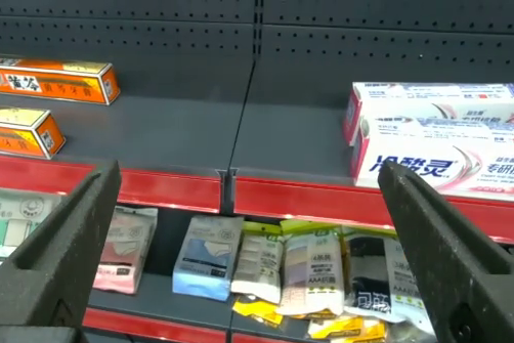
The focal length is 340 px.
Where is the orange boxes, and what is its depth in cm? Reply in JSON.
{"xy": [47, 79], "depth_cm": 45.6}
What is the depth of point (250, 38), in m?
0.544
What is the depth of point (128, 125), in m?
0.425
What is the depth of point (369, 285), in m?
0.612
